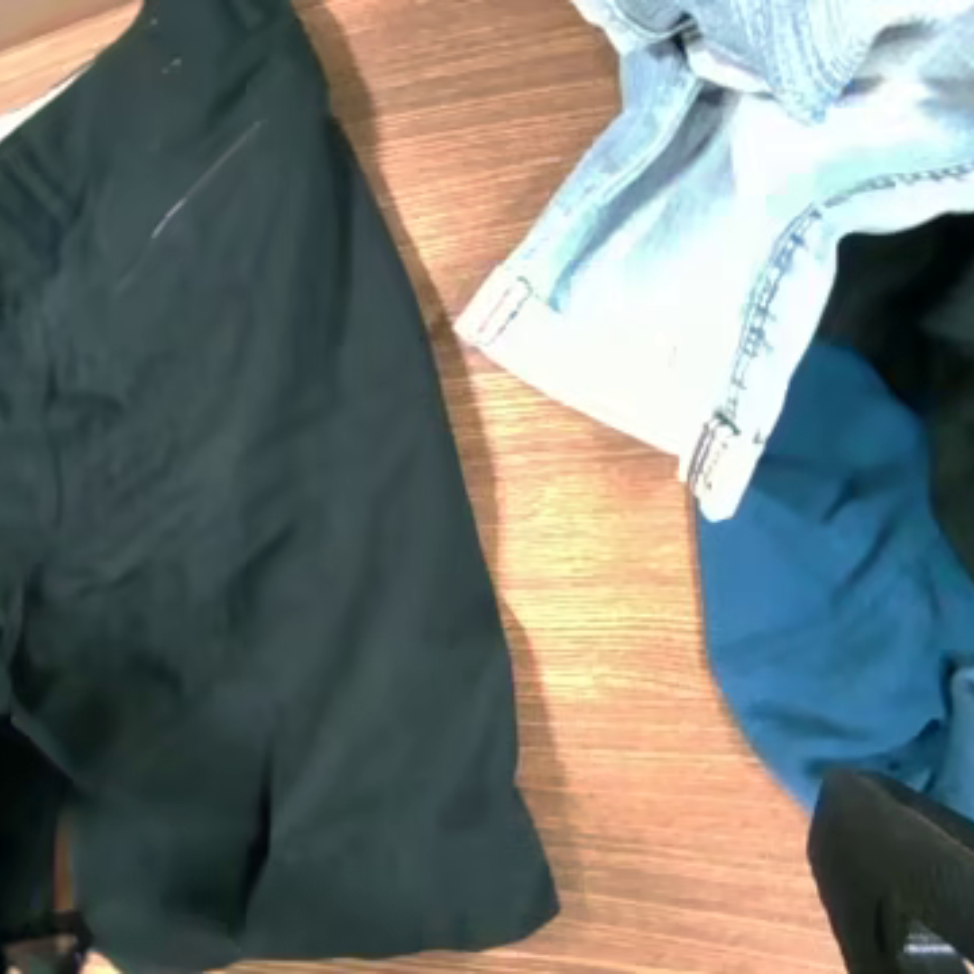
**How far is the fingertip position from the waistband at (212, 55), in millimetres?**
From the fingertips, the distance to the waistband at (212, 55) comes to 437 mm.

**How far is the fingertip position from the blue garment at (886, 677), in millimetres?**
From the fingertips, the distance to the blue garment at (886, 677) comes to 303 mm.

**How far is the fingertip position from the fabric at (109, 580), in millimetres?**
From the fingertips, the distance to the fabric at (109, 580) comes to 422 mm.

